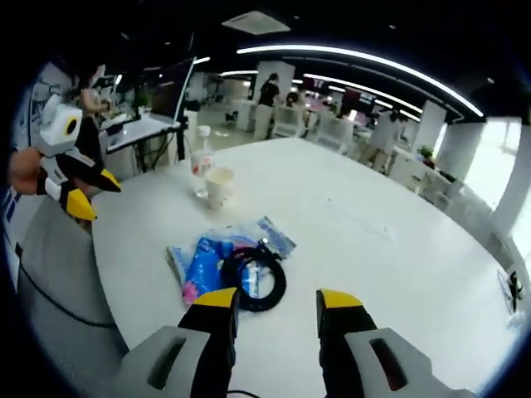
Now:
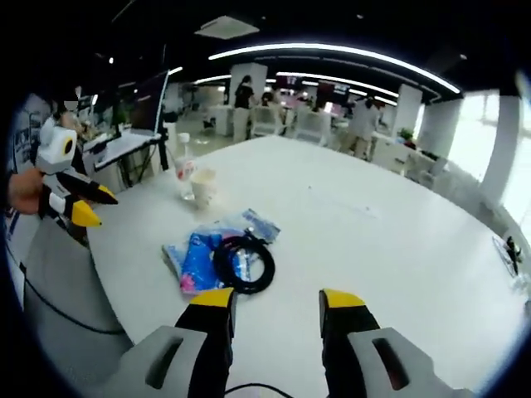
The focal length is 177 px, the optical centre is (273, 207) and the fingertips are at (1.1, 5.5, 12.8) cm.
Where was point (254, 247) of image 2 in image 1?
[266, 260]
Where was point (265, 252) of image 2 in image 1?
[277, 267]
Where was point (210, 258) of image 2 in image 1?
[218, 267]
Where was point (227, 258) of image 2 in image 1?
[237, 270]
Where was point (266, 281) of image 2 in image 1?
[275, 298]
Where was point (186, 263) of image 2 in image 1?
[191, 269]
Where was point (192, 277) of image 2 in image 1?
[196, 286]
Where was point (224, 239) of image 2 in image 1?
[236, 248]
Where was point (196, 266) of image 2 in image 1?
[201, 274]
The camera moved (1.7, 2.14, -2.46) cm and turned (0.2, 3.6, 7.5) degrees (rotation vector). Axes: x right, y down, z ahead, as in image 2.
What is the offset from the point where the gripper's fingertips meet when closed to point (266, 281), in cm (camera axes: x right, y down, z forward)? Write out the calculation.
In image 1: (275, 298)
Lens distortion: too large to triangulate
Depth by eye ≈ 26.9 cm
Right of the camera ≈ -1.2 cm
Down from the camera ≈ 11.9 cm
Offset = (right, down, depth) - fingertips = (-1.2, 11.9, 26.9) - (1.1, 5.5, 12.8) = (-2.3, 6.4, 14.1) cm
Between the fingers? no
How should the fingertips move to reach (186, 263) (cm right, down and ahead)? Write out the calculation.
In image 1: (191, 269)
Lens distortion: too large to triangulate
Depth by eye ≈ 25.9 cm
Right of the camera ≈ -14.7 cm
Down from the camera ≈ 9.3 cm
Offset = (right, down, depth) - fingertips = (-14.7, 9.3, 25.9) - (1.1, 5.5, 12.8) = (-15.8, 3.8, 13.1) cm
Between the fingers? no
